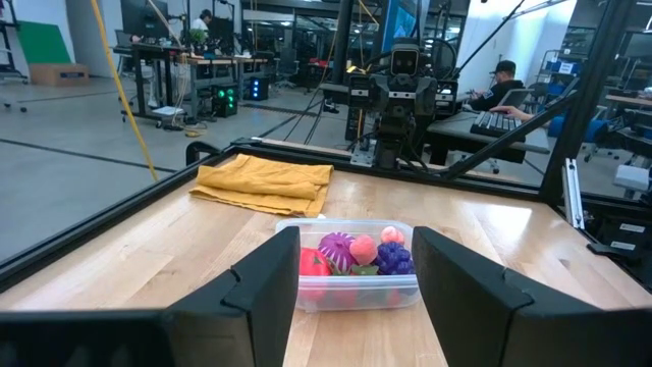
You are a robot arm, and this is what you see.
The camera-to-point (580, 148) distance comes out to 68 cm.
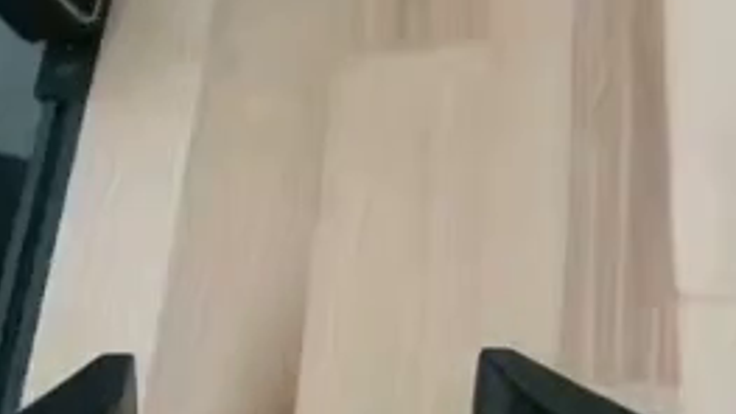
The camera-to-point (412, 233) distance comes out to 25 cm.
